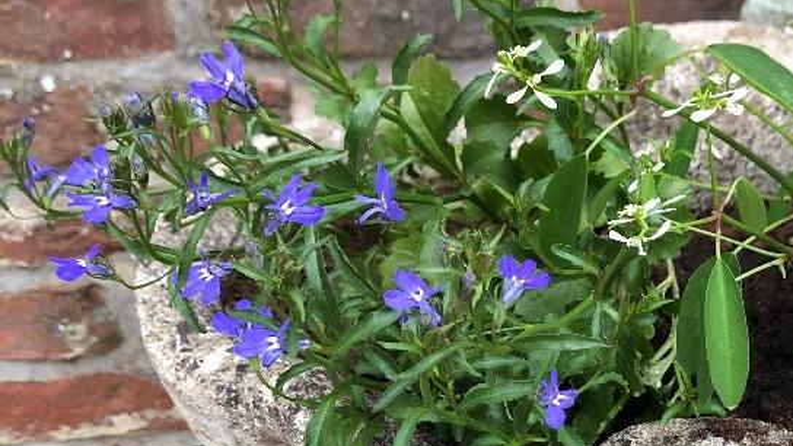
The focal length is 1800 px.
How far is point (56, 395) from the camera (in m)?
1.22
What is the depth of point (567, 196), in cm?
77.5
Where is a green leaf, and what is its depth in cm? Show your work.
Location: (726, 334)
Endpoints: (720, 260), (732, 408)
Apparent size = √((732 - 720)² + (408 - 260)²) = 148 px
Actual size ≈ 6.2 cm
Distance from the camera = focal length · actual size / apparent size = 1800 · 6.2 / 148 = 75.4 cm
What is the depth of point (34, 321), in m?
1.19
